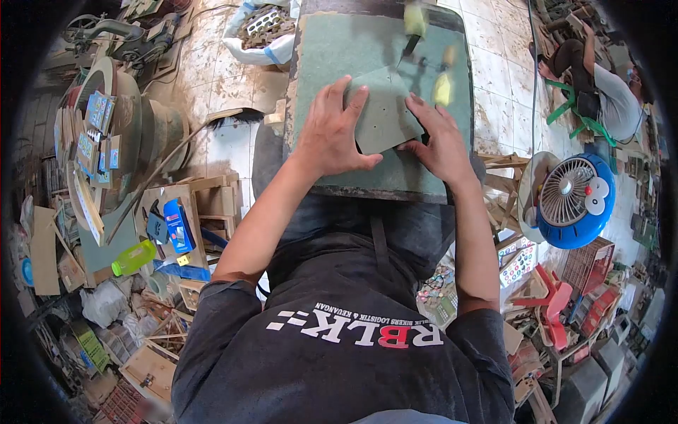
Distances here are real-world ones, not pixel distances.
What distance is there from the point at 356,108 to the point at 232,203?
0.828 metres

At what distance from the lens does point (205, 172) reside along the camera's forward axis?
3.510ft

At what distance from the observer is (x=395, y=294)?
0.356 m

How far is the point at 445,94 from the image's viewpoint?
0.213m

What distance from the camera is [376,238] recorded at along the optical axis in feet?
1.339

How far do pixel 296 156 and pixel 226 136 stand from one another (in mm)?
943

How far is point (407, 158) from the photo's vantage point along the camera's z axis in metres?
0.371

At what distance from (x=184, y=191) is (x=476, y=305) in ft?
2.794

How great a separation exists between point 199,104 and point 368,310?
1.363 meters

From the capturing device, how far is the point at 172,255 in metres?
0.667

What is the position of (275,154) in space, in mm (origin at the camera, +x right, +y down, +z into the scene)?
(-153, -138, 466)

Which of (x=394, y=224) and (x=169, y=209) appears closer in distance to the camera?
(x=394, y=224)

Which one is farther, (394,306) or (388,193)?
(388,193)

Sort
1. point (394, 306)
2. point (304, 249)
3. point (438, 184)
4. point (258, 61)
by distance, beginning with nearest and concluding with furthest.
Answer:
1. point (394, 306)
2. point (438, 184)
3. point (304, 249)
4. point (258, 61)

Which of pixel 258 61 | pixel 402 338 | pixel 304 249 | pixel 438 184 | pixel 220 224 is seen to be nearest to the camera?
pixel 402 338

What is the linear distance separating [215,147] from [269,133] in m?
0.788

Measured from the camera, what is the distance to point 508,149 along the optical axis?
955mm

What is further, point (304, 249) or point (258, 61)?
point (258, 61)

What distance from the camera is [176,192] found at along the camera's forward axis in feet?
1.943

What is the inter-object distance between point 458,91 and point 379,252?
13.90 inches

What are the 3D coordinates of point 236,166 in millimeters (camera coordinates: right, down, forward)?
(-572, -269, 1060)

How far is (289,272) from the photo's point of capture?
0.420 meters

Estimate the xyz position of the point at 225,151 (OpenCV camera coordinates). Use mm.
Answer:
(-644, -356, 1040)
